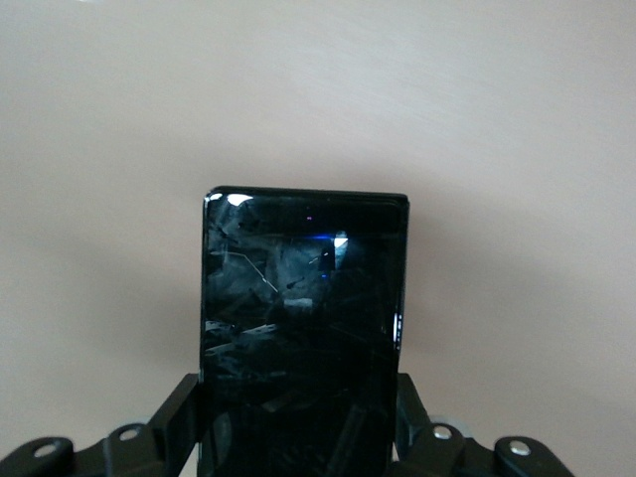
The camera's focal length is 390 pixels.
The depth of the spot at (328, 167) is 21.9 cm.
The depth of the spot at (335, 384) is 13.7 cm.
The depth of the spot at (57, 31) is 22.3 cm.
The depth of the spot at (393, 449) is 13.9 cm.
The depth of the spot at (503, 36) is 18.9 cm.
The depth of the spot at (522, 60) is 19.0 cm.
